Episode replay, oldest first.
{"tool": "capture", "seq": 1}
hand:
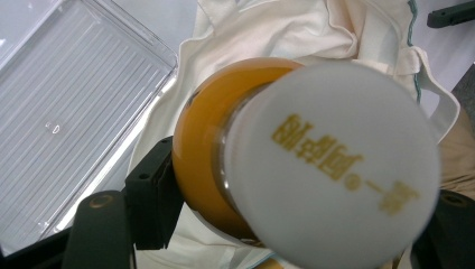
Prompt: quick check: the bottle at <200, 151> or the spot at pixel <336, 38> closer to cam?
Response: The bottle at <200, 151>.

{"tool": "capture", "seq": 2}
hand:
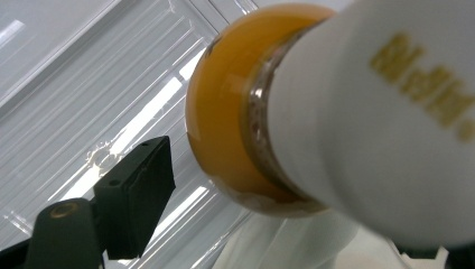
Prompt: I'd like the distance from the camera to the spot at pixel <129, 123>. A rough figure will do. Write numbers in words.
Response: One hundred eighty-three millimetres.

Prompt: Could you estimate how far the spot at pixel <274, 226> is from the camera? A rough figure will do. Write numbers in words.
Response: Two hundred one millimetres.

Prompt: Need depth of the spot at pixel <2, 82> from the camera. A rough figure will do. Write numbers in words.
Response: One hundred sixty-eight millimetres.

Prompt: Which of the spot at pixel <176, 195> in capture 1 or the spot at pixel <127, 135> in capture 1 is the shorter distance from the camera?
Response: The spot at pixel <176, 195> in capture 1.

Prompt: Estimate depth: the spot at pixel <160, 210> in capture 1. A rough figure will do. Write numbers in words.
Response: Seventy-six millimetres.

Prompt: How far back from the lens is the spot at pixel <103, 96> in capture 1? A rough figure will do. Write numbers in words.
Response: Two hundred sixty-one millimetres.

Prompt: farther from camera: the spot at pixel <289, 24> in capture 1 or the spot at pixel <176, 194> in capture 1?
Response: The spot at pixel <289, 24> in capture 1.

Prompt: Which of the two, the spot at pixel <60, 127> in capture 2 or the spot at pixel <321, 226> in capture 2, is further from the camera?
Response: The spot at pixel <321, 226> in capture 2.

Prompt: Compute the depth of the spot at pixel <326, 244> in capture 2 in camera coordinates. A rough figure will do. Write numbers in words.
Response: Two hundred eight millimetres.

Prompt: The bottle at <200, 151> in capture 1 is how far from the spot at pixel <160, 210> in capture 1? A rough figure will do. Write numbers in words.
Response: Twenty-two millimetres.

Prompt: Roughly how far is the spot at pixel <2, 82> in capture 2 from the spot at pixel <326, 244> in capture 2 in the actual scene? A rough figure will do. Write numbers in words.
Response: Two hundred seventy-six millimetres.

